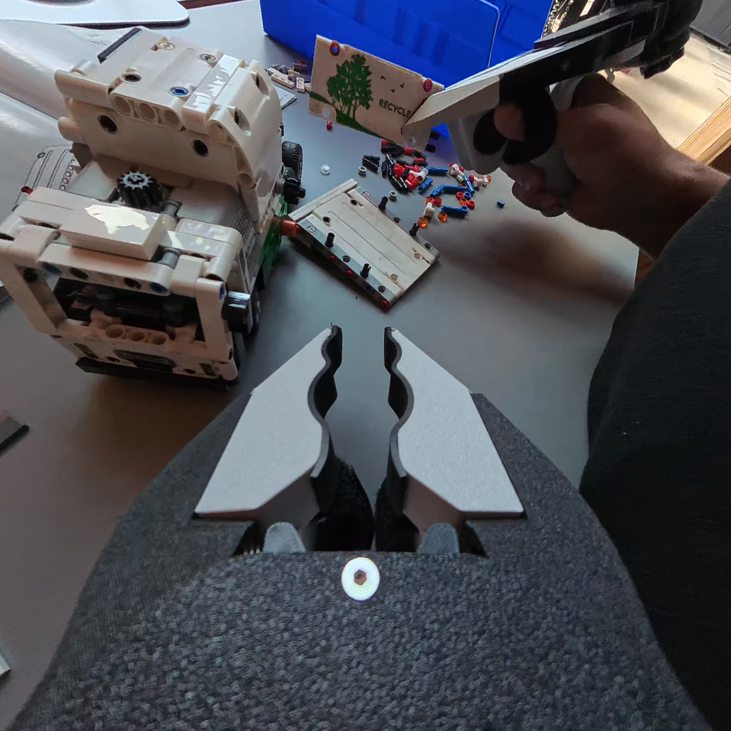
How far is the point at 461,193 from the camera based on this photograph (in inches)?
11.62

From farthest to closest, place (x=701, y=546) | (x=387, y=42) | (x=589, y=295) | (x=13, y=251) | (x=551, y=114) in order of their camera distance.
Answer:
1. (x=387, y=42)
2. (x=589, y=295)
3. (x=551, y=114)
4. (x=701, y=546)
5. (x=13, y=251)

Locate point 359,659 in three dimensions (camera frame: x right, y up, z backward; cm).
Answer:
(-0.1, -4.0, -4.2)

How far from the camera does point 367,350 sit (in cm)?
19.5

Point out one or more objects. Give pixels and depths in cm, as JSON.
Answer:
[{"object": "green tree", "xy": [364, 91], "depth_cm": 20.8}, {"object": "blue bin", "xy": [395, 27], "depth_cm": 30.0}]

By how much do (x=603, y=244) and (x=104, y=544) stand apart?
44.1cm

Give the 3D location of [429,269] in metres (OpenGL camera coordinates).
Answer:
(0.050, 0.075, -0.242)

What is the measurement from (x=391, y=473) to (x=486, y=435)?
0.03 metres

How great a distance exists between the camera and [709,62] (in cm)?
424.7

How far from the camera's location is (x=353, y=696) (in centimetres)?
3.9

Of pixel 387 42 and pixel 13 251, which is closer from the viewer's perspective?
pixel 13 251

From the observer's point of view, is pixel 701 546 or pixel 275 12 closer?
pixel 701 546

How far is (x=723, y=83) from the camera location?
3.94 meters

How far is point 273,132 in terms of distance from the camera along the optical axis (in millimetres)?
145

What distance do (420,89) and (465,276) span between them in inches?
5.12

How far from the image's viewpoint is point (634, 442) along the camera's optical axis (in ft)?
0.45

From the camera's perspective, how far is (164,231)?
0.361 feet
